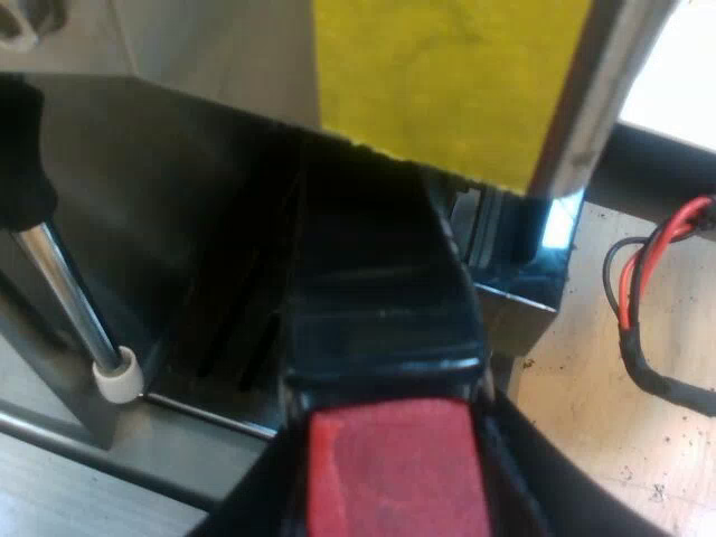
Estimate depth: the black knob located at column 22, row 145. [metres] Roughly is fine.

I'd say 0.14 metres.

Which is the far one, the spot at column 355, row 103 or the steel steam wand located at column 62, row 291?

My answer is the steel steam wand located at column 62, row 291.

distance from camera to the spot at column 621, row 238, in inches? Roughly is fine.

It's roughly 14 inches from the lens.

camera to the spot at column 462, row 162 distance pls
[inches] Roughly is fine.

The spot at column 462, row 162 sits about 3 inches away.

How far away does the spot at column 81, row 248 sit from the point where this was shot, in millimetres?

190 millimetres from the camera.

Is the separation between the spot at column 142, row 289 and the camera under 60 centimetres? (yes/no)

Yes

